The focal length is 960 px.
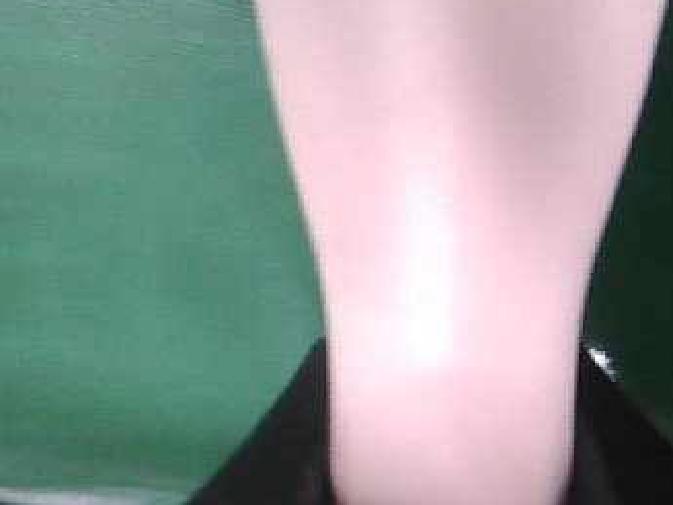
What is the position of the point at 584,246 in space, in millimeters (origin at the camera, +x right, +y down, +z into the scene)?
(24, 0, 92)

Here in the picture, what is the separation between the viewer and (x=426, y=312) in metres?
0.091

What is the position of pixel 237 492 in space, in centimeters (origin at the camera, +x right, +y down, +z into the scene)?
(-0.8, 2.1, 8.9)

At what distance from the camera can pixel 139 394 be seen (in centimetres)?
20.6

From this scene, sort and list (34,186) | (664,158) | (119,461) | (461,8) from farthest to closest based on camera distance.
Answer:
(119,461)
(34,186)
(664,158)
(461,8)

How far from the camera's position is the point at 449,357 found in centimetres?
9.1

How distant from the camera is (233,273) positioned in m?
0.190

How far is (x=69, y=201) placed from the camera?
18.8 cm

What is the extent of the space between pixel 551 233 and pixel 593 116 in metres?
0.012

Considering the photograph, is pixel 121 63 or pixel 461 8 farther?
pixel 121 63

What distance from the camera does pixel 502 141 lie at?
0.084m

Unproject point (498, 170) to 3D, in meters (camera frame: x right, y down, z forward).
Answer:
(0.015, -0.007, 0.086)

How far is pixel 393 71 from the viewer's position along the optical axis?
0.083 metres

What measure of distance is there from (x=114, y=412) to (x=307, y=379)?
11.2cm

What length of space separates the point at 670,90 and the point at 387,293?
9.0 centimetres

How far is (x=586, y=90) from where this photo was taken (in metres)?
0.084

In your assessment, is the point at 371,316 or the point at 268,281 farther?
the point at 268,281

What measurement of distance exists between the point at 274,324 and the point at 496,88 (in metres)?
0.118

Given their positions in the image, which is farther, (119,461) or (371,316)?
(119,461)

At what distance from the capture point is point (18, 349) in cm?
20.5

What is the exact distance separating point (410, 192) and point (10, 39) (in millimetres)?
113

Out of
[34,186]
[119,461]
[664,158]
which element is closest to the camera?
[664,158]
